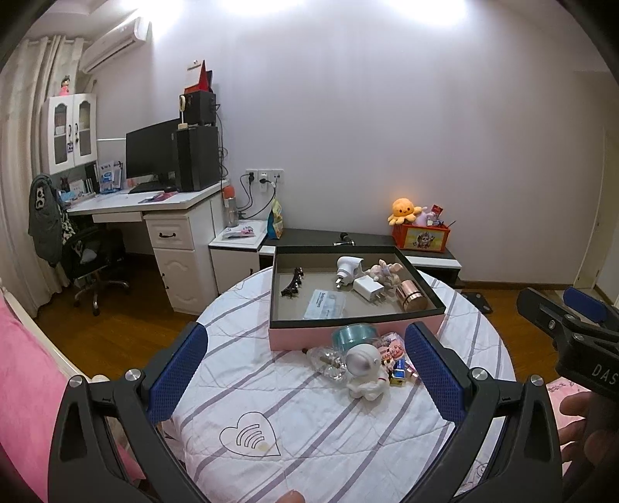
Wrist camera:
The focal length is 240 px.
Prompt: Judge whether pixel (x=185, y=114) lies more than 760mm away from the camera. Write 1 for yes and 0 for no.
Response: 1

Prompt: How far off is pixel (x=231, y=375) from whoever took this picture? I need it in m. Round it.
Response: 0.29m

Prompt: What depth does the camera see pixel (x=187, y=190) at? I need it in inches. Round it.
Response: 47in

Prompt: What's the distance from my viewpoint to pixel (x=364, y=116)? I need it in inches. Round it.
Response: 48in

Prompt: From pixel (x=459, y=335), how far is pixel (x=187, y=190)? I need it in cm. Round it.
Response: 137cm

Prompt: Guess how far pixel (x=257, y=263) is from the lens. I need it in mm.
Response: 1312mm

